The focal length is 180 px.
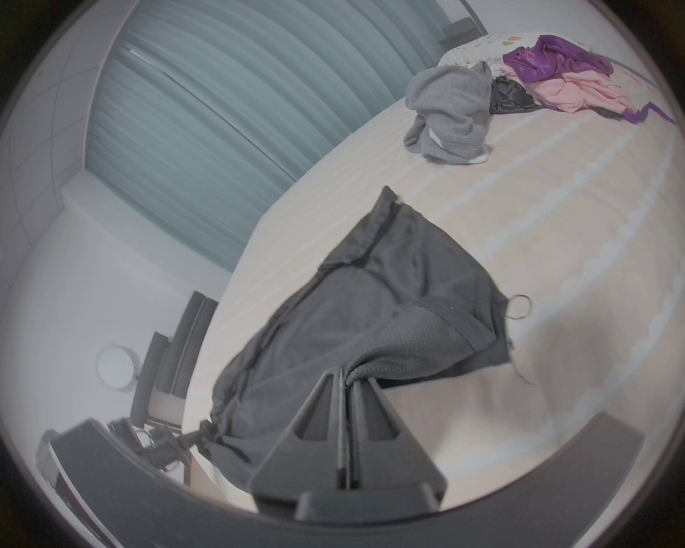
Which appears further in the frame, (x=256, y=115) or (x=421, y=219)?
(x=256, y=115)

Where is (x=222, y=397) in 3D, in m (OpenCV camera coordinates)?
(-0.244, 0.251, 0.291)

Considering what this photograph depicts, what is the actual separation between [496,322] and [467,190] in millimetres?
167

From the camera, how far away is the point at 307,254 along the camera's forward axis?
0.39 metres

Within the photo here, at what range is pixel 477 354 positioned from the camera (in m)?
0.10

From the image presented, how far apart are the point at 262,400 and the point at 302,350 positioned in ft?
0.37

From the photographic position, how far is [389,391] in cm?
14.1

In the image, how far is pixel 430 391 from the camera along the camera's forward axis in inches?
4.86

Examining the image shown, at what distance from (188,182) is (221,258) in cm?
104.7

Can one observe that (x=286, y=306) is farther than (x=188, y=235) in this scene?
No

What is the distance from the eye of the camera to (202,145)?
42.95 inches

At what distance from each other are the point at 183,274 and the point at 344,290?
2.48m

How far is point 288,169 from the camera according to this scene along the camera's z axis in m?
1.35

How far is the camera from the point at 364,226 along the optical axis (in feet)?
0.86

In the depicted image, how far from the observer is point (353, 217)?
339 millimetres

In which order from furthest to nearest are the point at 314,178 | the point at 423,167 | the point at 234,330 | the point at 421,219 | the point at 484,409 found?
1. the point at 314,178
2. the point at 234,330
3. the point at 423,167
4. the point at 421,219
5. the point at 484,409

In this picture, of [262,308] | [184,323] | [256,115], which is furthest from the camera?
[184,323]

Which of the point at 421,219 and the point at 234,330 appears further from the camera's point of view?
the point at 234,330

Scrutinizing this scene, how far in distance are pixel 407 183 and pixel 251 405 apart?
452 mm

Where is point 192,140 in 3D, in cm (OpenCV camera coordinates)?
(-123.1, -110.3, 104.0)

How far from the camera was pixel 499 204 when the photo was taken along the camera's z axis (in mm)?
153

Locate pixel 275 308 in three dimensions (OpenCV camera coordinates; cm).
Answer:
(-13.7, 7.0, 36.5)

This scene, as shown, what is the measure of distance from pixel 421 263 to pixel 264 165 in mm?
1587
